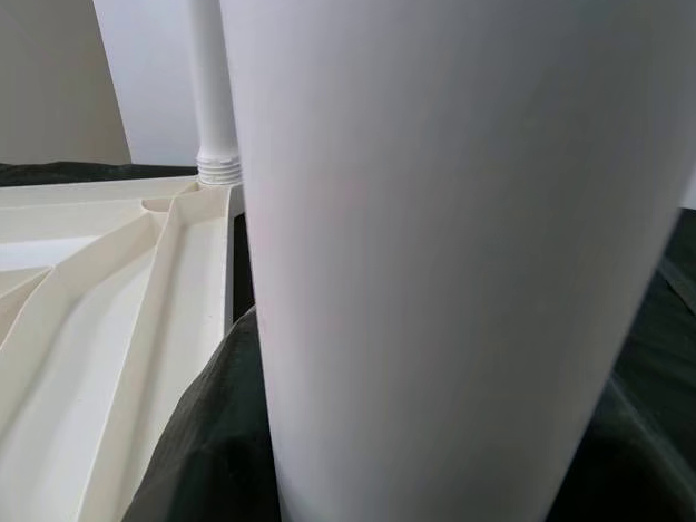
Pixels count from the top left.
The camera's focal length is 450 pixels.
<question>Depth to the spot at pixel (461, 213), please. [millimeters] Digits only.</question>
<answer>46</answer>
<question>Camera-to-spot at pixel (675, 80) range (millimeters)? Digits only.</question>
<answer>43</answer>
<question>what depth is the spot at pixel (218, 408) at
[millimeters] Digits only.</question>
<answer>60</answer>
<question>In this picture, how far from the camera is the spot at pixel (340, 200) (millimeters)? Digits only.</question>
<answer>48</answer>
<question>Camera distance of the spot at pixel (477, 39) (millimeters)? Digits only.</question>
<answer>40</answer>
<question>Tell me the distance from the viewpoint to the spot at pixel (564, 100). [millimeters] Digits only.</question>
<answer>42</answer>
